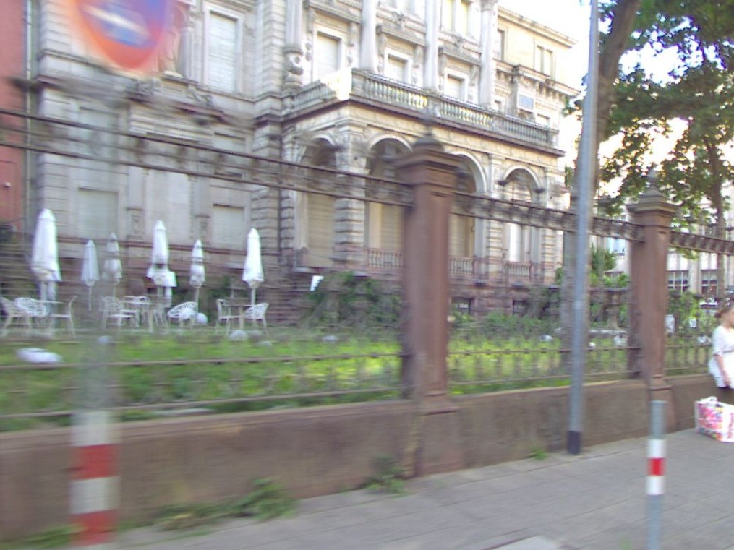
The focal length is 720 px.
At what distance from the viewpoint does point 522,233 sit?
6.59m

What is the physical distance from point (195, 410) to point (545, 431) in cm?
316

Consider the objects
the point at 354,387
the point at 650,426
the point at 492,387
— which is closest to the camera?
the point at 354,387

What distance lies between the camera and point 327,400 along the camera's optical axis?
19.6ft

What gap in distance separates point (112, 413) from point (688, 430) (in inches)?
243

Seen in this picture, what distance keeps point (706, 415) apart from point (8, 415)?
22.7 feet

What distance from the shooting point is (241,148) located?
4.81 metres

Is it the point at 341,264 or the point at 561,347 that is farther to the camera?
the point at 561,347

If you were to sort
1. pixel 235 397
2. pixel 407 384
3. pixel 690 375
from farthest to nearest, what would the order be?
pixel 690 375, pixel 407 384, pixel 235 397

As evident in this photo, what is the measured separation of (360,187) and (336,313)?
927 mm

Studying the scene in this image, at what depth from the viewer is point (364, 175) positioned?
544 cm

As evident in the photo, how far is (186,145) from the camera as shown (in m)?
4.55

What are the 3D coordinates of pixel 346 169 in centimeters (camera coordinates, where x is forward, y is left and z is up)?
(535, 15, 74)

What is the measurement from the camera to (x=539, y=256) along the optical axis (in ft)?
22.2

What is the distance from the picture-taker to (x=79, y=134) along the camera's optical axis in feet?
13.7

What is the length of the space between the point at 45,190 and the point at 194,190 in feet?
16.7

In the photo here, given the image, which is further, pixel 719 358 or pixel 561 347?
pixel 719 358

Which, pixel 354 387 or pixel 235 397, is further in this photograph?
pixel 354 387

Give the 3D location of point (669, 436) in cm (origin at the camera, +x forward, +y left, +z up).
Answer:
(729, -317, -163)

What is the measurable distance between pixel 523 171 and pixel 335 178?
213 cm

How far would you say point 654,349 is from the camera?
25.4 ft

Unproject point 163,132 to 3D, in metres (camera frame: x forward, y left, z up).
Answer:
(4.49, 1.23, 0.82)

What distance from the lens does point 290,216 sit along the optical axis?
27.3 meters
